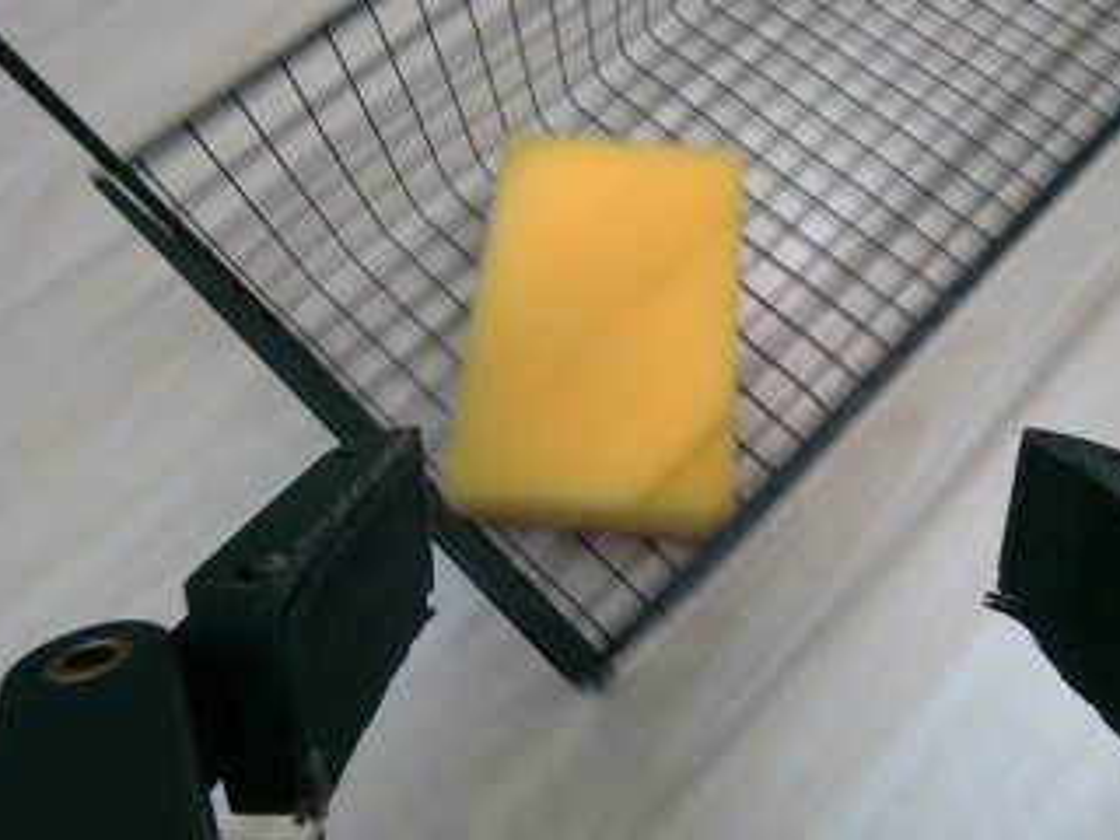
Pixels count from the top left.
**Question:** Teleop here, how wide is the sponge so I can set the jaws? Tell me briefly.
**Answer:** Somewhere near 6.9cm.

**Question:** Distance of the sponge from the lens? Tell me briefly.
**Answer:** Roughly 19.4cm from the viewpoint.

